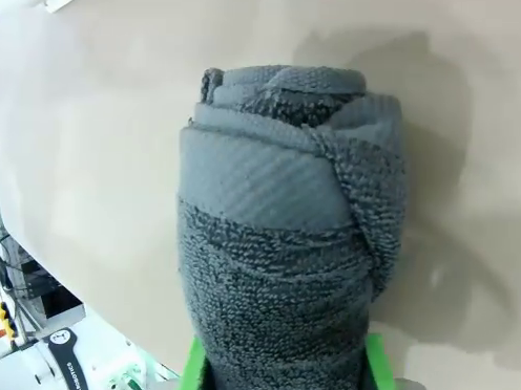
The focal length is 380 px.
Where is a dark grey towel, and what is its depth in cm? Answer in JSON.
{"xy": [280, 301], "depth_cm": 10.1}
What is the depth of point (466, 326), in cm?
14.5
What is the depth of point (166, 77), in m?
0.196
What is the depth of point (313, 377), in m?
0.111
